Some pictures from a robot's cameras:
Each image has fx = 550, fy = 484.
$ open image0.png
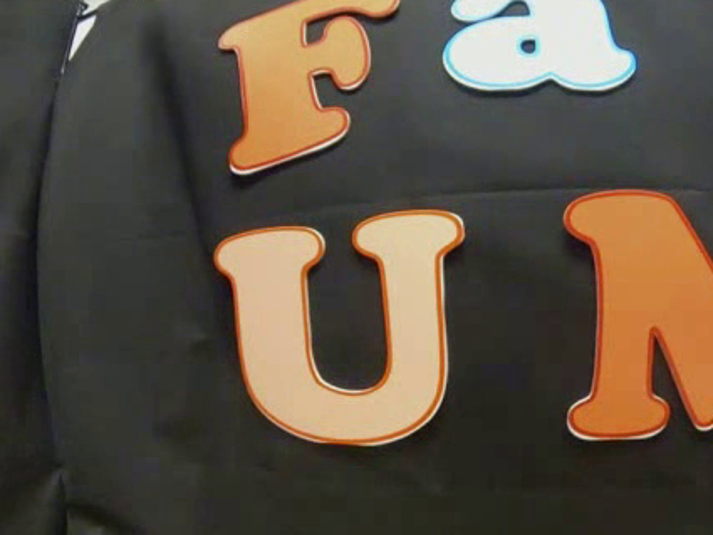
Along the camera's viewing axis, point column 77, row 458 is 0.636 meters out.
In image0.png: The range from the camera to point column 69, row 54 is 0.846 meters.
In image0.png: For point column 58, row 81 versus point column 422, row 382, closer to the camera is point column 422, row 382.
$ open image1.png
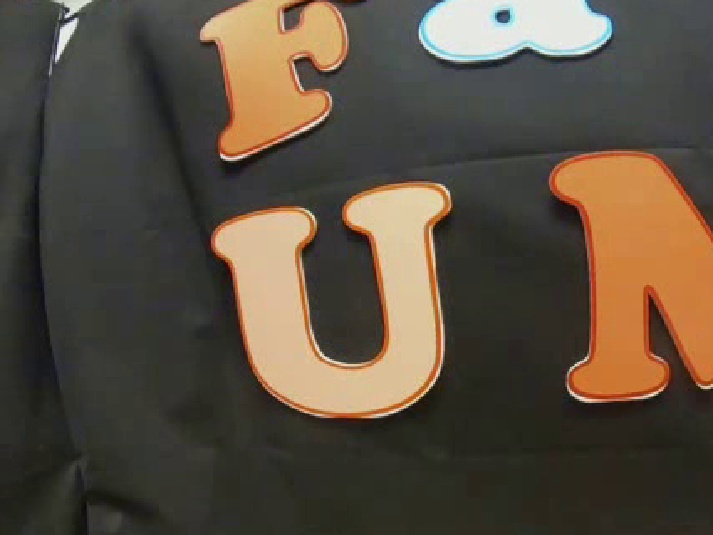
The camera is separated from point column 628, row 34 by 0.534 meters.
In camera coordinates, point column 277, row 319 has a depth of 0.675 meters.
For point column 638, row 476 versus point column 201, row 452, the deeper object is point column 201, row 452.
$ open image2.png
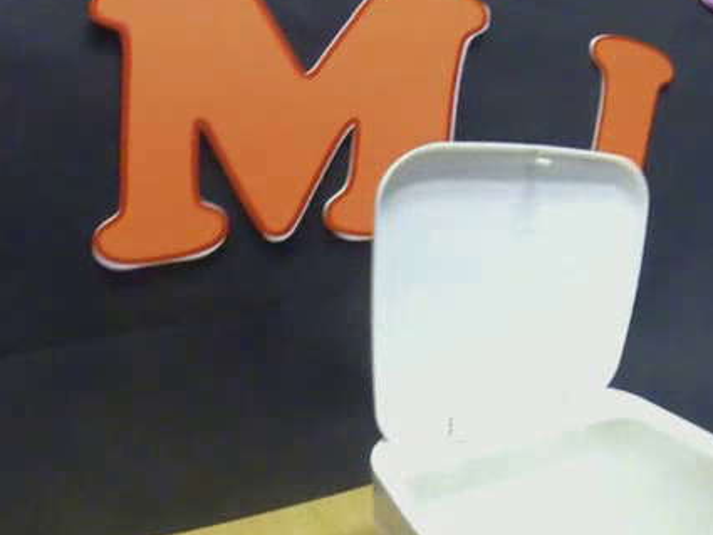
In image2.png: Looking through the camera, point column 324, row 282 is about 0.537 meters away.
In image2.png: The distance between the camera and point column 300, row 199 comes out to 0.503 meters.
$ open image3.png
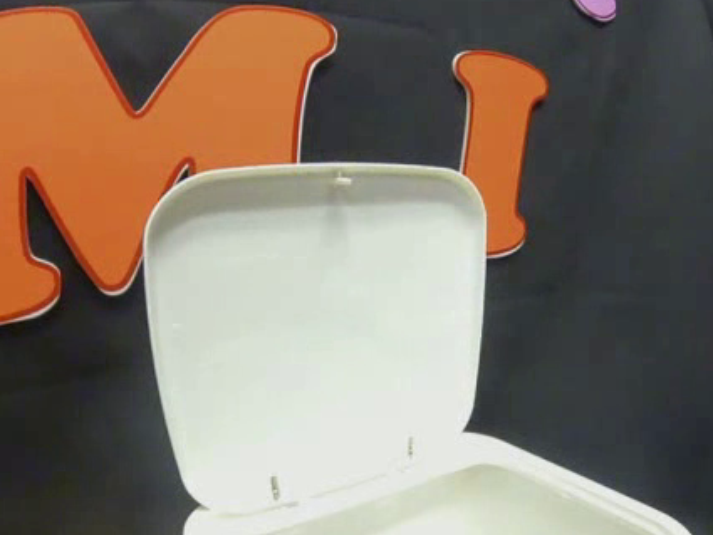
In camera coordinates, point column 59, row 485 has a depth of 0.430 meters.
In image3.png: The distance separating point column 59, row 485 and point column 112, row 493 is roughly 0.059 meters.
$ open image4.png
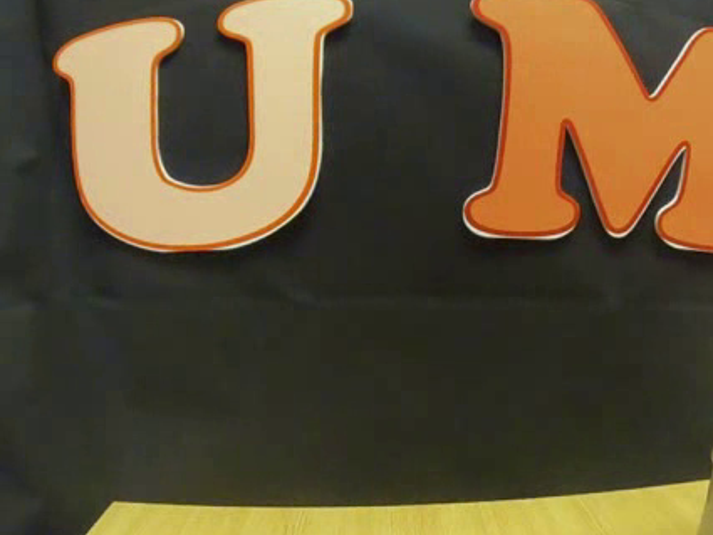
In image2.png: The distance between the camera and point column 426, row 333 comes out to 0.305 meters.
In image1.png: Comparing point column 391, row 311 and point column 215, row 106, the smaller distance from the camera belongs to point column 391, row 311.
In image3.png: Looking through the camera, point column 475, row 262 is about 0.323 meters away.
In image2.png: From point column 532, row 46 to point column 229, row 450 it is 0.609 meters.
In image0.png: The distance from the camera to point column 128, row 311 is 0.696 meters.
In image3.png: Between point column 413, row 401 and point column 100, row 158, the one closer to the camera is point column 413, row 401.
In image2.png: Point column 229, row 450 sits 0.540 meters from the camera.
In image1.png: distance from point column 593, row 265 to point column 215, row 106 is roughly 0.569 meters
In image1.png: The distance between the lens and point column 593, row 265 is 0.528 meters.
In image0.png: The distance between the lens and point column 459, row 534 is 0.545 meters.
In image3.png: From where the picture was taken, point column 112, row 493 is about 0.462 meters away.
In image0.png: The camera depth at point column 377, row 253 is 0.621 meters.
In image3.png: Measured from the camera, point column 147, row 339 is 0.472 meters away.
